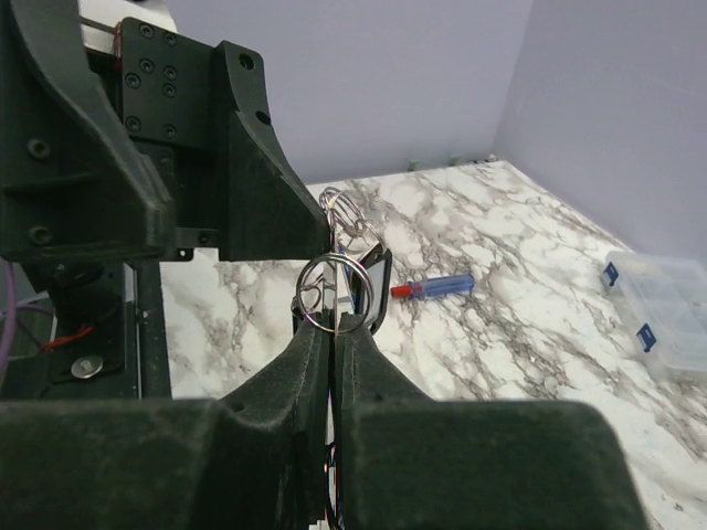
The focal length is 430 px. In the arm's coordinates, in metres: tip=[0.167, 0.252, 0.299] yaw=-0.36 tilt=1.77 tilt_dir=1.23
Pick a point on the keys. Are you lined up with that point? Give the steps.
Keys: at (345, 282)
Spot straight below the gripper: (339, 324)
Error right in the image ≈ 0.002 m
Error up in the image ≈ 0.009 m
Image right, in the arm's axes = (cos(yaw), sin(yaw)) = (cos(-0.36), sin(-0.36)) = (0.936, -0.352)
Image up, in the arm's axes = (-sin(yaw), cos(yaw)) = (0.352, 0.936)
Move = error right · image right + error up · image up = 0.002 · (0.936, -0.352) + 0.009 · (0.352, 0.936) = (0.005, 0.008) m
New position = tip + move = (0.167, 0.252) + (0.005, 0.008) = (0.172, 0.260) m
Length of the move = √(0.005² + 0.008²) = 0.009 m
Lined up (within 0.02 m)? 0.009 < 0.02, so yes
